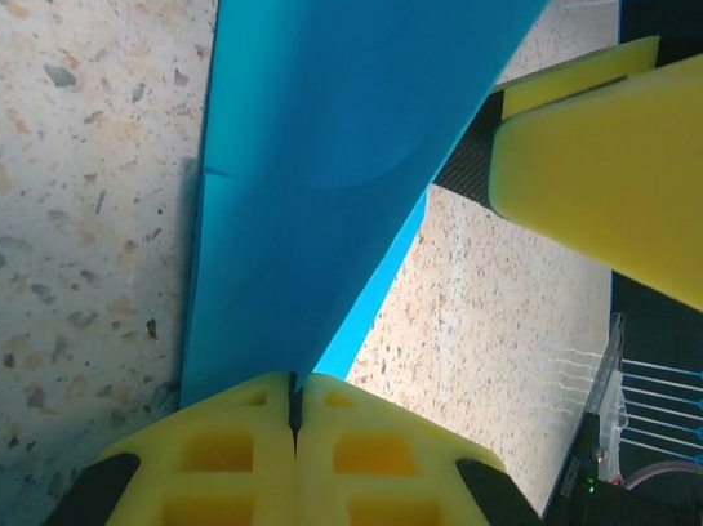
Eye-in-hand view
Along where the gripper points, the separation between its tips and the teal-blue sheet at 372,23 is 0.039 m.
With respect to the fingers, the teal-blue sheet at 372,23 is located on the right.
